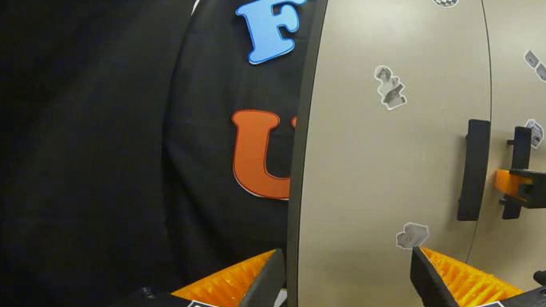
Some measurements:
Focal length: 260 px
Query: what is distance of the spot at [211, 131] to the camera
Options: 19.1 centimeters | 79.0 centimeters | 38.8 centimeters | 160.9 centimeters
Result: 79.0 centimeters
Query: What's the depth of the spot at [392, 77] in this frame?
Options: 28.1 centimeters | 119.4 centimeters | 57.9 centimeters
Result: 28.1 centimeters
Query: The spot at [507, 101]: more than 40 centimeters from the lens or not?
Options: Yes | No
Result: No
